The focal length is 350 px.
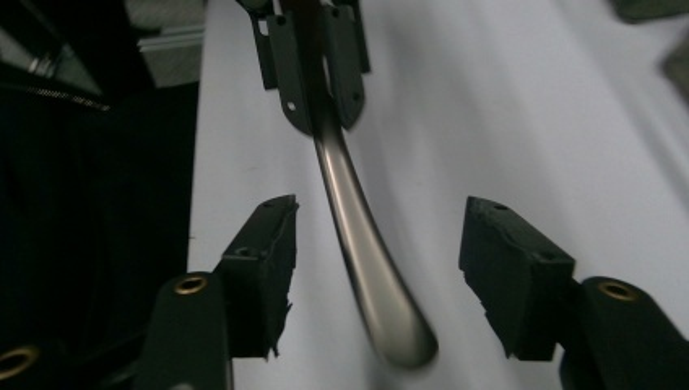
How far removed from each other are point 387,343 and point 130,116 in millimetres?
274

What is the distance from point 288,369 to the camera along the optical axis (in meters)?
0.146

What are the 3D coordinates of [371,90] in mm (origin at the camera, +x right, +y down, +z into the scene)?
(16, -62, 209)

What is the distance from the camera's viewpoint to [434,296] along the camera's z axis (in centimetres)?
15.6

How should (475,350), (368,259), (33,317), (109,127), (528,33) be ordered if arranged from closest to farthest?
(368,259)
(475,350)
(33,317)
(528,33)
(109,127)

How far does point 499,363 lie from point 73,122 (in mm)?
332

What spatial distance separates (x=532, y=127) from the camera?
7.59 inches

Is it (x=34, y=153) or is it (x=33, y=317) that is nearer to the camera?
(x=33, y=317)

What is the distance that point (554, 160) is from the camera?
184mm

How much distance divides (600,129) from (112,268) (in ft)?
0.983

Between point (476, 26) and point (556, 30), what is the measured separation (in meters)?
0.050

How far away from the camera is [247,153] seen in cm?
19.3

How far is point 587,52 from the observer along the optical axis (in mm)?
215

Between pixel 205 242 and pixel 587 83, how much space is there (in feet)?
0.753

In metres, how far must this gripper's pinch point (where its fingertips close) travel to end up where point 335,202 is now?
0.014

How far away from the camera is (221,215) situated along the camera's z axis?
17.7 centimetres

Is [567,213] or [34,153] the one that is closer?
[567,213]

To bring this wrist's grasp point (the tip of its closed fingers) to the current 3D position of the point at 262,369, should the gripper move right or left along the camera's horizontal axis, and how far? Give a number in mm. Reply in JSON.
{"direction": "left", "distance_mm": 43}

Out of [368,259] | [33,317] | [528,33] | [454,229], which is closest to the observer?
[368,259]

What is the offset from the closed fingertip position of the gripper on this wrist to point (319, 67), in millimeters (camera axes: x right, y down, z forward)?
(-18, -54, 18)

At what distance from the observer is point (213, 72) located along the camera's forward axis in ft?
0.721

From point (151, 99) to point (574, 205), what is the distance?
0.303m

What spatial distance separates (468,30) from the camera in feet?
0.746

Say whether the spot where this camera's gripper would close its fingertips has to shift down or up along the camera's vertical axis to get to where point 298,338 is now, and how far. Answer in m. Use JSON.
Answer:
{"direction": "down", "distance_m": 0.055}

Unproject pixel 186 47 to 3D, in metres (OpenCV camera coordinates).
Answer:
(-0.432, -0.403, 0.961)

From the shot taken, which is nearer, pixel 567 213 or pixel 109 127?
pixel 567 213

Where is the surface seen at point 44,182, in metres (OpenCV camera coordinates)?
(-0.192, -0.008, 0.224)
